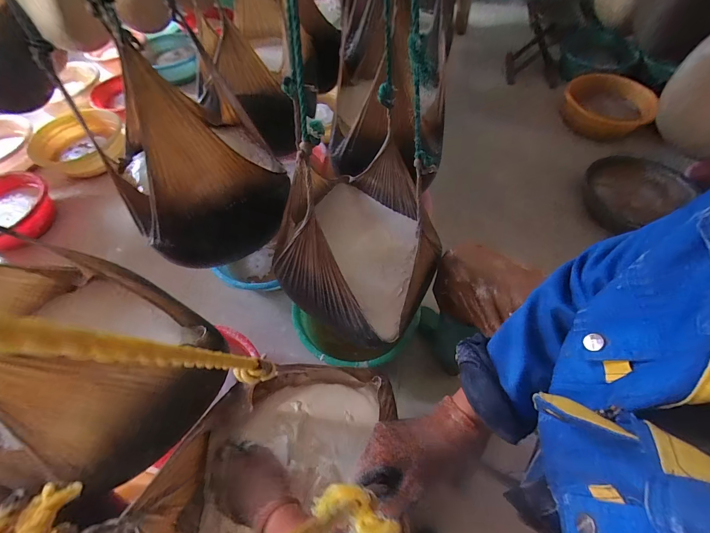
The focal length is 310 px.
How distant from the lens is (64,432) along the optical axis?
38.9 cm

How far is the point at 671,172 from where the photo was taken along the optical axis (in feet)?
4.440

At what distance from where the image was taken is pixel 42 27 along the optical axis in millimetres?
1278

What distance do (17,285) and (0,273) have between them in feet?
0.085

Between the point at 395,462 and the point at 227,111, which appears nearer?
the point at 395,462

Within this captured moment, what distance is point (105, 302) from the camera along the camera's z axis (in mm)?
577

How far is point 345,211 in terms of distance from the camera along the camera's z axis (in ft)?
2.390

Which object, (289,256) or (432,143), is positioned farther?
(432,143)

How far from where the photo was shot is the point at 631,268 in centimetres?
23.4

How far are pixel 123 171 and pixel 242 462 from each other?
714 millimetres

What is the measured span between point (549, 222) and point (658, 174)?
1.517ft

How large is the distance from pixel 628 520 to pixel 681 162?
180.6 centimetres

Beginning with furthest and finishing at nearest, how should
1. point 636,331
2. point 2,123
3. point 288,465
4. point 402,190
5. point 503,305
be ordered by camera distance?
point 2,123 > point 402,190 > point 503,305 > point 288,465 > point 636,331

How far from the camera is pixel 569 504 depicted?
0.223 m

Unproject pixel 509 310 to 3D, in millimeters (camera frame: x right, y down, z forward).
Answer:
(266, 75, 530)

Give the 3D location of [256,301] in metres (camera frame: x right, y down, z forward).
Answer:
(-0.333, 0.117, 1.047)

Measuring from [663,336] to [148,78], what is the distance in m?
0.676

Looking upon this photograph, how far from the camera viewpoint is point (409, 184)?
24.25 inches

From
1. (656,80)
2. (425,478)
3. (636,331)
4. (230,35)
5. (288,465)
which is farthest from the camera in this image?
(656,80)

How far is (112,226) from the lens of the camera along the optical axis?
4.555 ft

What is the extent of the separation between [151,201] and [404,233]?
0.520 m

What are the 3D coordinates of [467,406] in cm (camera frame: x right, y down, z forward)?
(11.8, 14.8, 32.6)

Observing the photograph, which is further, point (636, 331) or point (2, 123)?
point (2, 123)
